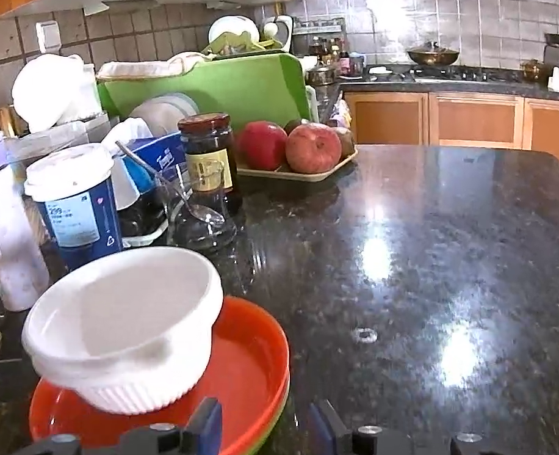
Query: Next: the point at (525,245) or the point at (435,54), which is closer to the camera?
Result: The point at (525,245)
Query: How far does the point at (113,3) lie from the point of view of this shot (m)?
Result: Around 1.25 m
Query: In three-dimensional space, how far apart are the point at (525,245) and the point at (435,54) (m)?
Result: Around 2.56 m
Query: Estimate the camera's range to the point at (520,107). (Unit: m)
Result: Around 2.46 m
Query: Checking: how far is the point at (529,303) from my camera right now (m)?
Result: Around 0.37 m
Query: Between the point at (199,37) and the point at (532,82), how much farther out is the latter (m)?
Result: Around 0.49 m
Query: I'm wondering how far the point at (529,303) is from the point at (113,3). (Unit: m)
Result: Around 1.39 m
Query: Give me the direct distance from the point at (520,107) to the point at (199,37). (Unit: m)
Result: Around 1.89 m
